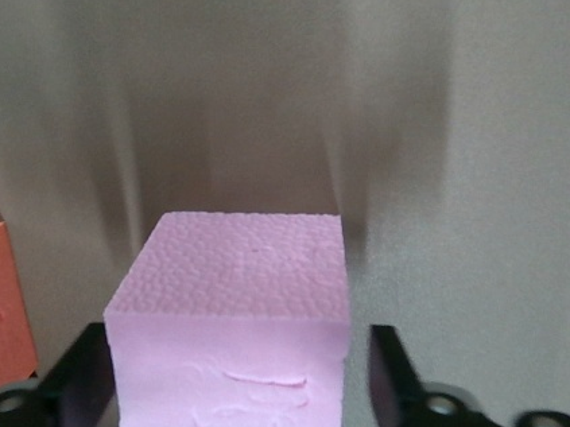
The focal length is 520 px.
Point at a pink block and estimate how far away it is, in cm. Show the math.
Pixel: (229, 314)
Edge pixels: (111, 347), (346, 347)
Size in pixels = 346 - 111 = 235 px
True size ≈ 5.5 cm
Depth = focal length · true size / size in pixels = 520 · 5.5 / 235 = 12.2 cm
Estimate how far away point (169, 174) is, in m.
0.174
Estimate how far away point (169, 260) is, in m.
0.143
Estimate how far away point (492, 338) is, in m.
0.185
